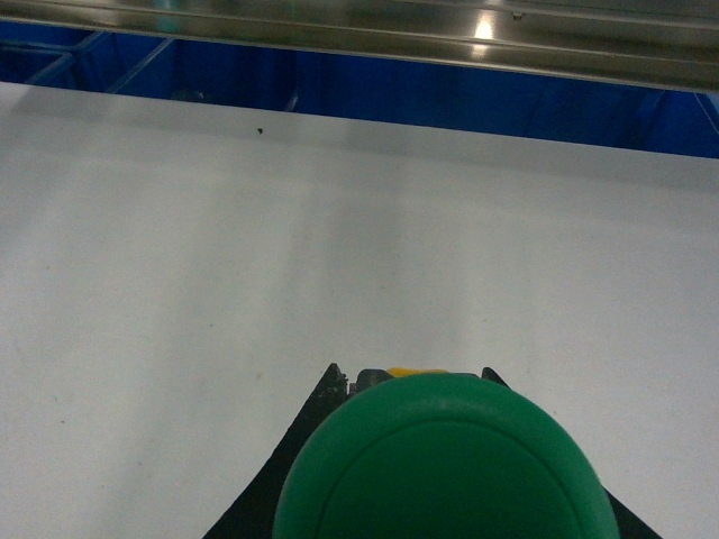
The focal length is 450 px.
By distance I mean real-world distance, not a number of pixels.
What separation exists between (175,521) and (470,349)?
174 millimetres

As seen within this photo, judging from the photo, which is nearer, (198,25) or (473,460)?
(473,460)

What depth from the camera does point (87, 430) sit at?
9.13 inches

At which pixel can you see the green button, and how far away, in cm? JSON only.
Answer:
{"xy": [445, 466], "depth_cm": 6.1}

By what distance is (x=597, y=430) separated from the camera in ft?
0.776

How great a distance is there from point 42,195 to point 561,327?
36.3cm

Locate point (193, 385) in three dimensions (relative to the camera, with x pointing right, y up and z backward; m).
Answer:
(-0.096, -0.059, -0.245)

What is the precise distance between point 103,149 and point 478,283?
0.975 ft

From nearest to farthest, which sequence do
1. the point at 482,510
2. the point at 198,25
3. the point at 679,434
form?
the point at 482,510 → the point at 679,434 → the point at 198,25

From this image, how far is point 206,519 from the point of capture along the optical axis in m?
0.211

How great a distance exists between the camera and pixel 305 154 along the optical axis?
13.45 inches

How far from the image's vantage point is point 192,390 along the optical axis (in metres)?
0.244

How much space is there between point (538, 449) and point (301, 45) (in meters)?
0.283

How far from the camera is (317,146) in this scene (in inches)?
13.64

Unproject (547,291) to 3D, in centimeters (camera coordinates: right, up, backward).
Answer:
(11.2, -0.8, -28.1)

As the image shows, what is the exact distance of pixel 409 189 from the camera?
1.066 feet

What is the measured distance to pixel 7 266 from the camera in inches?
11.16

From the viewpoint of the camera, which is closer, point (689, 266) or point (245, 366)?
point (245, 366)
